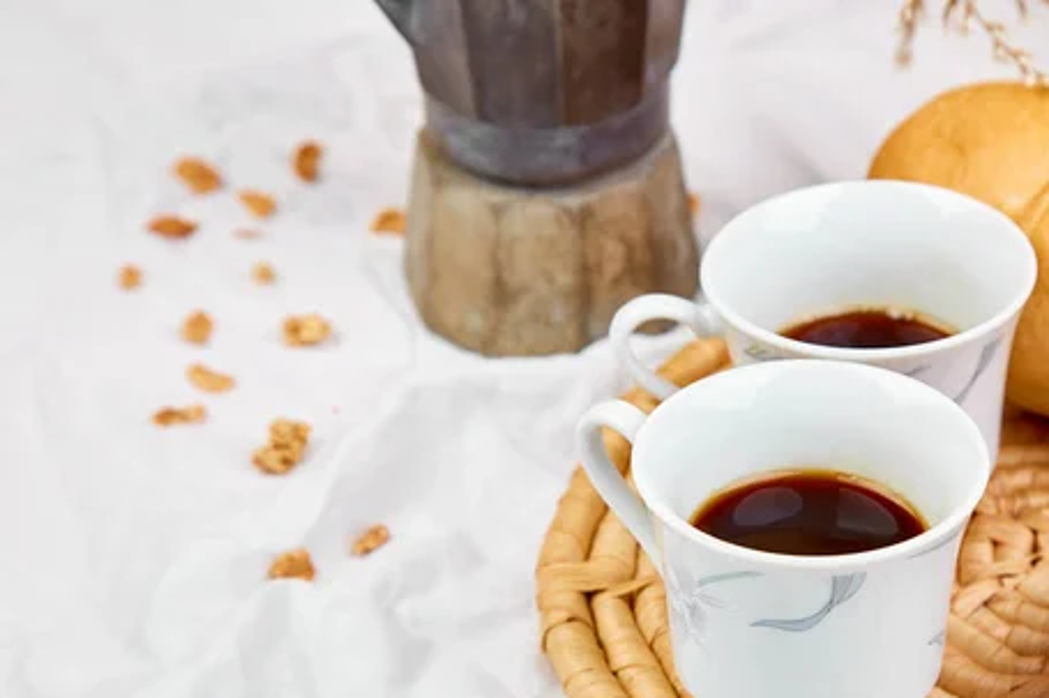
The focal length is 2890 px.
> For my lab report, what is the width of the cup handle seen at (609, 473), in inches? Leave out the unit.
0.7
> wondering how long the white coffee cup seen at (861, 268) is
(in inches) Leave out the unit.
3.6
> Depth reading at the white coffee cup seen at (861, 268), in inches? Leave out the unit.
26.2
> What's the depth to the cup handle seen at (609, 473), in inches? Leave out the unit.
23.4
